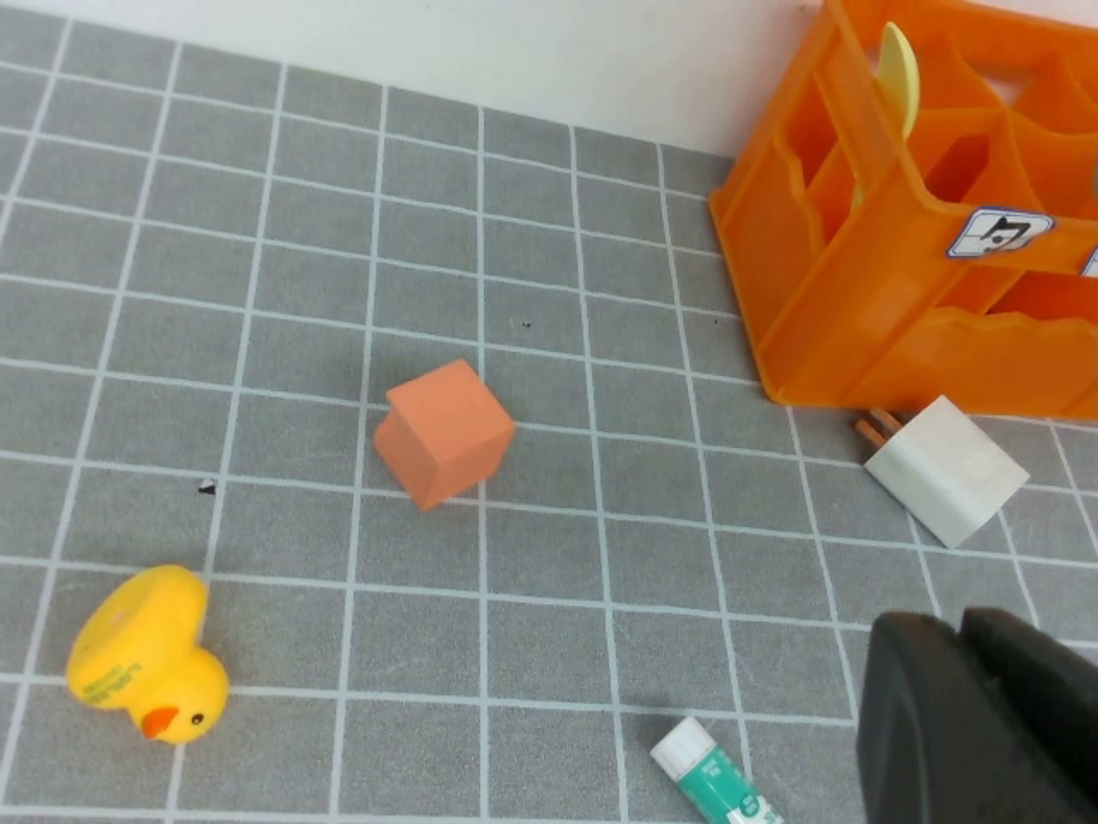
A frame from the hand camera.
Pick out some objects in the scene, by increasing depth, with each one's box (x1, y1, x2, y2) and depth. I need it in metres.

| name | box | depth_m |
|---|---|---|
| yellow rubber duck | [67, 565, 228, 743] | 0.302 |
| glue stick | [650, 718, 784, 824] | 0.353 |
| orange cube | [374, 360, 515, 510] | 0.378 |
| yellow spoon | [853, 22, 920, 208] | 0.389 |
| orange plastic organizer | [710, 0, 1098, 419] | 0.408 |
| white power adapter | [858, 397, 1029, 548] | 0.449 |

